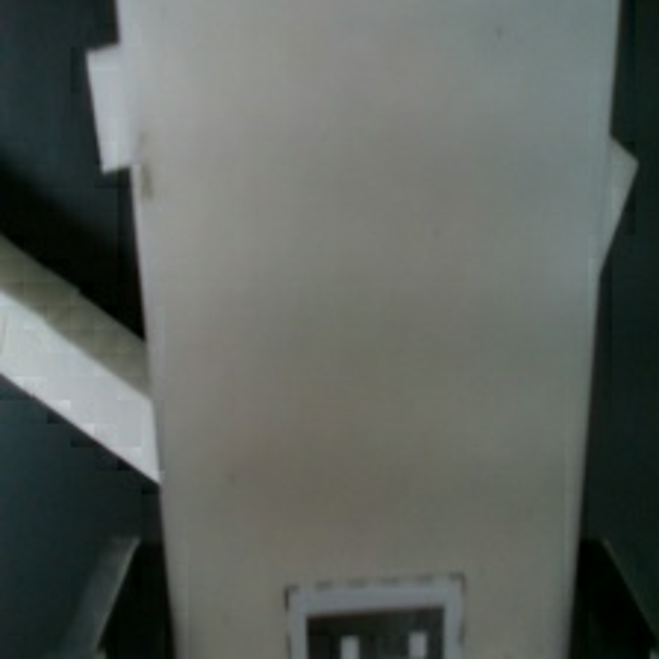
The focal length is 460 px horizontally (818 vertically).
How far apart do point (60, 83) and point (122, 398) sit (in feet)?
0.28

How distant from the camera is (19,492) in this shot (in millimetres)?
242

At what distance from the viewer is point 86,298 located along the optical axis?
8.93 inches

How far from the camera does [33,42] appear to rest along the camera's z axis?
20.9cm

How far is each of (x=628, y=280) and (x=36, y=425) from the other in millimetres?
297

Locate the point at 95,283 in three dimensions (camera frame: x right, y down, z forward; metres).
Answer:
(-0.115, -0.011, 0.226)

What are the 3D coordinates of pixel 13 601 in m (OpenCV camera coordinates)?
(-0.175, 0.085, 0.252)

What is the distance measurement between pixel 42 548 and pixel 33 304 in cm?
8.3

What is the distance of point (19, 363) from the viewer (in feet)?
0.69

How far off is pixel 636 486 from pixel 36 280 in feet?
1.01

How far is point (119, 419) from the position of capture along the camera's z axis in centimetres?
21.6

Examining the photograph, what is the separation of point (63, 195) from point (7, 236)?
0.100 ft

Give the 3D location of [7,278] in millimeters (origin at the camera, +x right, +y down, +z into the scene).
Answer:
(-148, -12, 211)

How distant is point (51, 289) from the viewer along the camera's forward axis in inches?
8.61

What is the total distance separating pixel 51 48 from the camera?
8.25 inches

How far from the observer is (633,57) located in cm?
21.2

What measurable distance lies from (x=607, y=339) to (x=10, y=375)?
285 mm

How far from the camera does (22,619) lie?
9.99 inches
